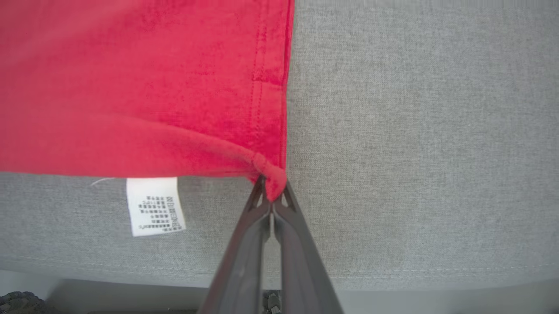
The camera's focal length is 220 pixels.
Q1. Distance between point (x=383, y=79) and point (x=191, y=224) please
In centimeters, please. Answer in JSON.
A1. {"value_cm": 14.8}

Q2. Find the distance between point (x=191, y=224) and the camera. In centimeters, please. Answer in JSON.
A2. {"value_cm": 13.2}

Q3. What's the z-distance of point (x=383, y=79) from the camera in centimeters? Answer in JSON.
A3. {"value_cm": 13.1}

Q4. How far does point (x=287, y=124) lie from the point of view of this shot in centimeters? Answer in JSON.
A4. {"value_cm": 12.8}

